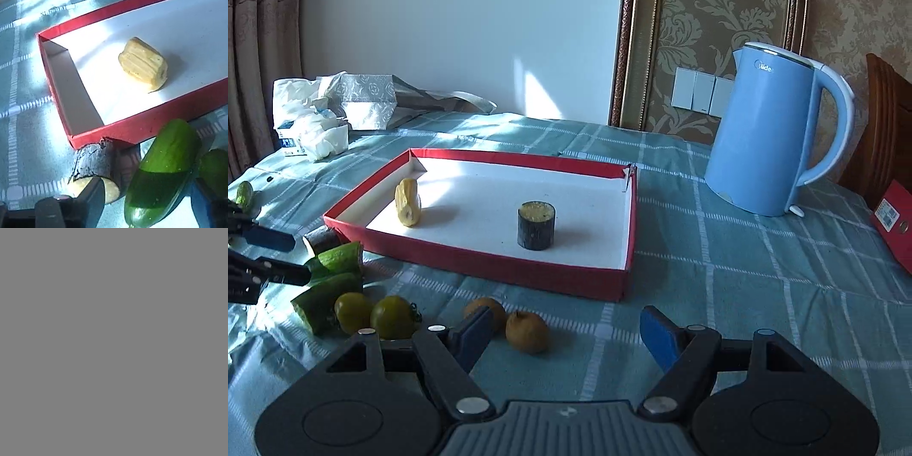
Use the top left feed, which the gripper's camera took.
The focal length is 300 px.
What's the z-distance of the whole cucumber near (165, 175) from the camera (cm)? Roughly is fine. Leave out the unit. 18
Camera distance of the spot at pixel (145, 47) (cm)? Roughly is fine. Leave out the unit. 25
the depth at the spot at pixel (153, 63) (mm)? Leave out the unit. 250
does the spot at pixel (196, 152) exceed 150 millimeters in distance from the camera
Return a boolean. true
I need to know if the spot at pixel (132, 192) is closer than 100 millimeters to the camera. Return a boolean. false
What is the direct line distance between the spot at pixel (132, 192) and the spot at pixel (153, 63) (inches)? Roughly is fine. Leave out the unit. 5
